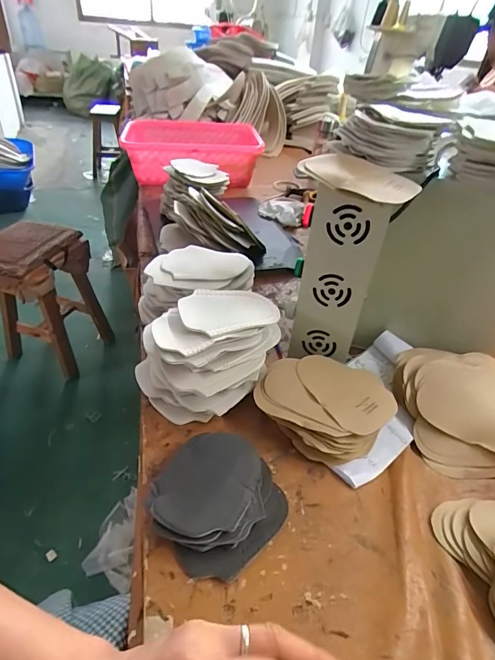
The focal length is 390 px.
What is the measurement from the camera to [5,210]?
222.2 centimetres

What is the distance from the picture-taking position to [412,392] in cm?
51.4

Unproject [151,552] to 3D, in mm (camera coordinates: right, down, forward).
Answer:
(-93, 216, 384)

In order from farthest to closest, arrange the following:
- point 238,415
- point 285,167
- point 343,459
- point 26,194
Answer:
point 26,194
point 285,167
point 238,415
point 343,459

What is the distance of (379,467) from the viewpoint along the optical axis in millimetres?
467

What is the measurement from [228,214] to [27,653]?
0.675 m

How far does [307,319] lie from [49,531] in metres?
1.004

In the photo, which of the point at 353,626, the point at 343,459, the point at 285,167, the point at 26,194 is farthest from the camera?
the point at 26,194

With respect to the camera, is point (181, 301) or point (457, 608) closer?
point (457, 608)

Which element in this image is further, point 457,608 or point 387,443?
point 387,443

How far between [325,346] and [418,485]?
210mm

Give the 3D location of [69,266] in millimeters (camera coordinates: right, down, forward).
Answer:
(-628, -225, 1394)

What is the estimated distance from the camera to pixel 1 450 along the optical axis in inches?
48.60

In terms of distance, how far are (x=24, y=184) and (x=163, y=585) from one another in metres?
2.461

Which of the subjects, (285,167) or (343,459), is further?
(285,167)

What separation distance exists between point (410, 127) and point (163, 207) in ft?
2.005

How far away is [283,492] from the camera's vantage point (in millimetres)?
443

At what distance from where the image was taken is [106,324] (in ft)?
5.270

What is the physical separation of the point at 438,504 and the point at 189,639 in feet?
1.044

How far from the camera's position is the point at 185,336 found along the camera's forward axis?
48.0cm

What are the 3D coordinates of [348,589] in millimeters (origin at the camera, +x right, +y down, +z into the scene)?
(94, 243, 370)

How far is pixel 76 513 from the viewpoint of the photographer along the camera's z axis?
3.697 feet

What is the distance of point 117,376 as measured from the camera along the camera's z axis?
1.442 metres
